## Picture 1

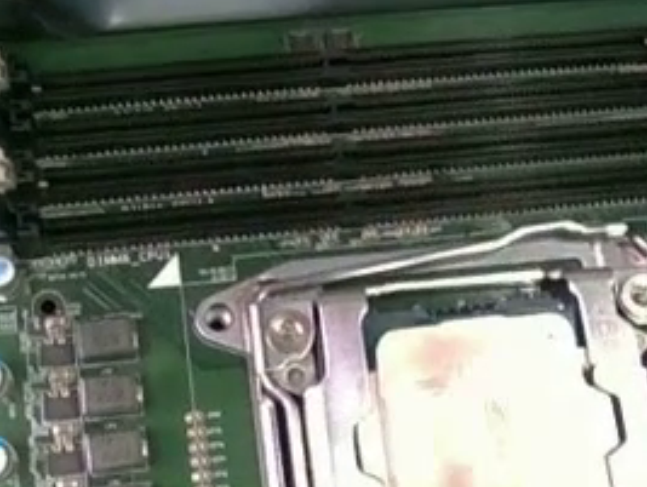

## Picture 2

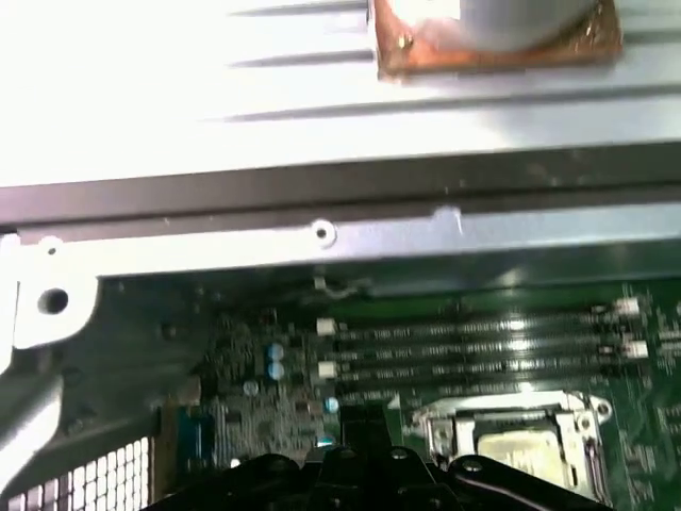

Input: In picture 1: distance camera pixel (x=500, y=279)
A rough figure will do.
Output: Approximately 19cm
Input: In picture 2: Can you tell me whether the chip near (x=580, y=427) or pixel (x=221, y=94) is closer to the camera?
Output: The chip near (x=580, y=427)
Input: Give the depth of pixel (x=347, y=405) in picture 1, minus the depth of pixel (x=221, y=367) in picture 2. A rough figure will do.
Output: -4cm
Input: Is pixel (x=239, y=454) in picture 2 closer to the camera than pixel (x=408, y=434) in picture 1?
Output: No
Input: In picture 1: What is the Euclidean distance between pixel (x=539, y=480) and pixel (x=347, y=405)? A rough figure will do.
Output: Approximately 4cm
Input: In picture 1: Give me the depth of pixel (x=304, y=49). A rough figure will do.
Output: Approximately 20cm
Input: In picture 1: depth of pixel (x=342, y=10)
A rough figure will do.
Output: Approximately 21cm
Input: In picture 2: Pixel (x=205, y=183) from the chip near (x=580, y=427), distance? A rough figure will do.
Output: Approximately 21cm
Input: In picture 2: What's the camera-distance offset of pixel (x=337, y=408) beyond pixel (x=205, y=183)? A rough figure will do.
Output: Approximately 13cm
